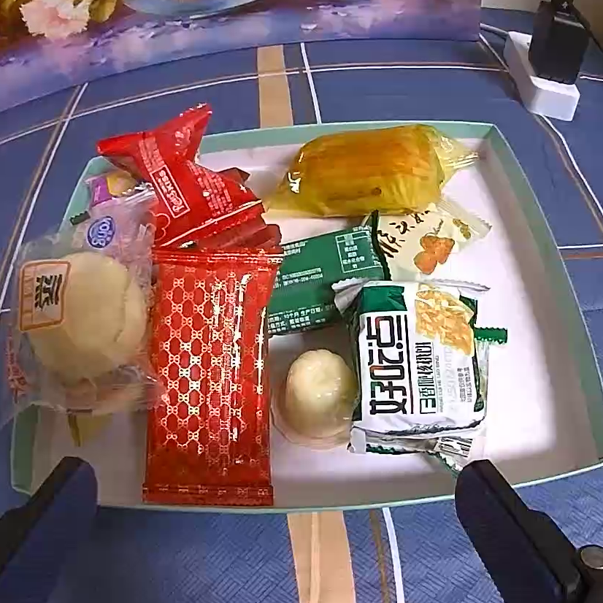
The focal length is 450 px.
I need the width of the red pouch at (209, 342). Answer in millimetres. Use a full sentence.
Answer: The span of the red pouch at (209, 342) from edge to edge is 48 mm.
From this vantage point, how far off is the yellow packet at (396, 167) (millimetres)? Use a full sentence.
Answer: Relative to the camera, the yellow packet at (396, 167) sits at a depth of 210 mm.
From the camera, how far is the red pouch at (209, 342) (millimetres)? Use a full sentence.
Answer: From the lens, the red pouch at (209, 342) is about 190 mm away.
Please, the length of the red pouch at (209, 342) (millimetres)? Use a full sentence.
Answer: At its longest, the red pouch at (209, 342) measures roughly 112 mm.
